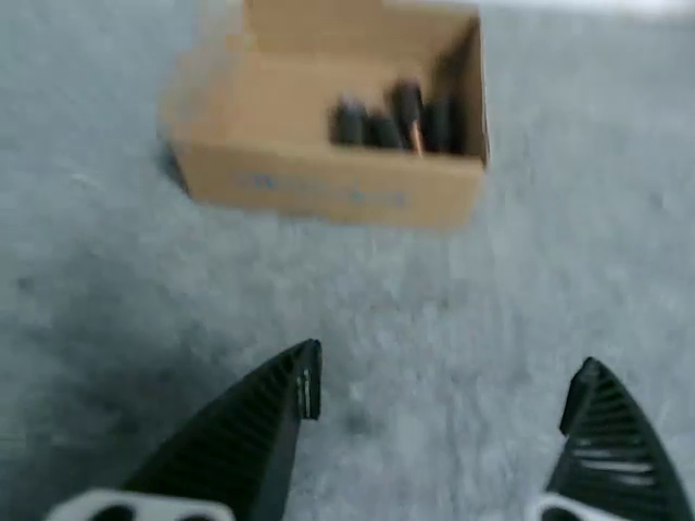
**distance from camera to the surface at <382, 389>? Answer in inches.**
About 8.5 in

**Find which of the surface at <538, 46> and the surface at <34, 217> lies farther from the camera.**
The surface at <538, 46>

**Quick one: depth of the surface at <534, 340>? Answer in inches.**
About 9.1 in

**Report the depth value at the surface at <561, 195>. Answer in inches.**
About 11.2 in

